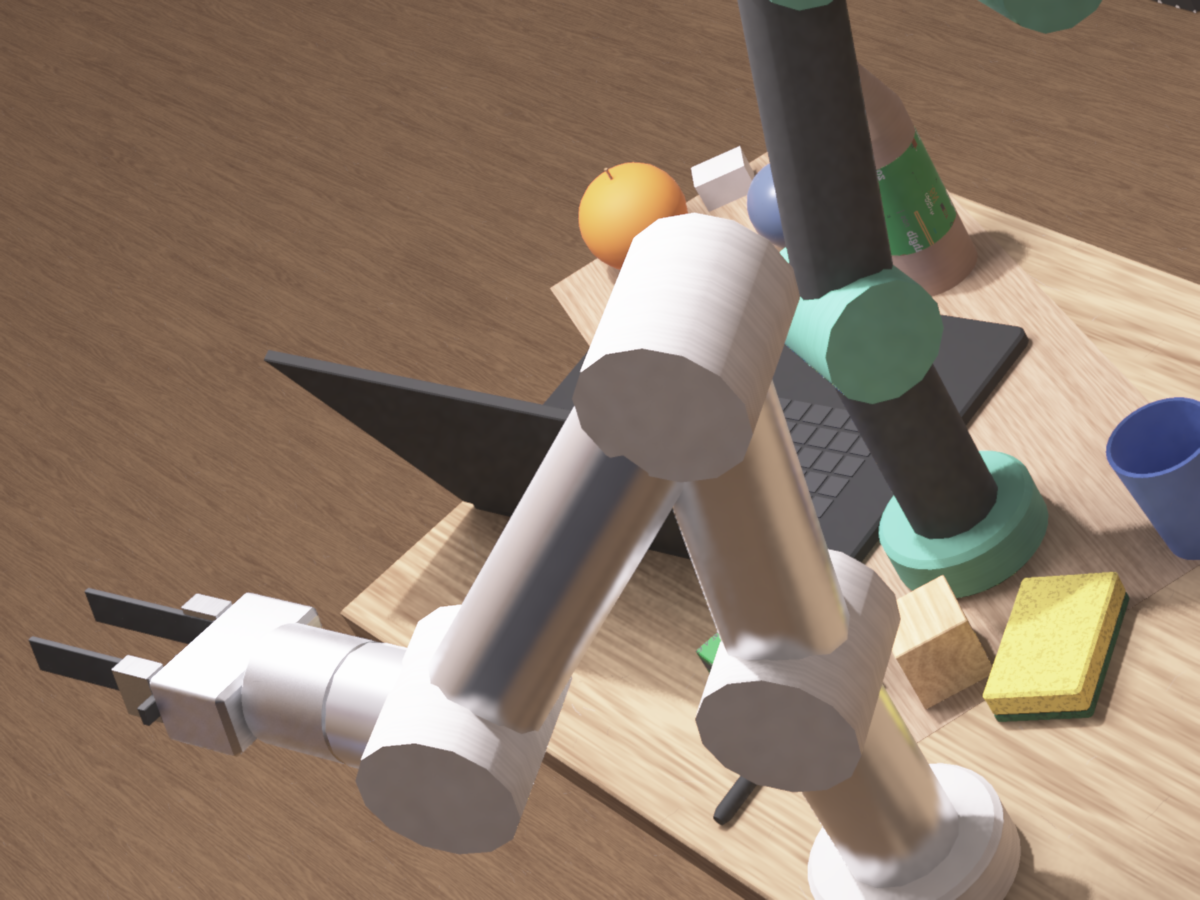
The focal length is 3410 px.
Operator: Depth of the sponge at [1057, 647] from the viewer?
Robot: about 2.02 metres
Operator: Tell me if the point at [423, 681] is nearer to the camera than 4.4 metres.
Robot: yes
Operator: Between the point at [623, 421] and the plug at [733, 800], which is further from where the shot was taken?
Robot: the plug at [733, 800]
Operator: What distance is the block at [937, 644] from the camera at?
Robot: about 2.04 metres
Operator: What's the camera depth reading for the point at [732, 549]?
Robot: about 1.75 metres
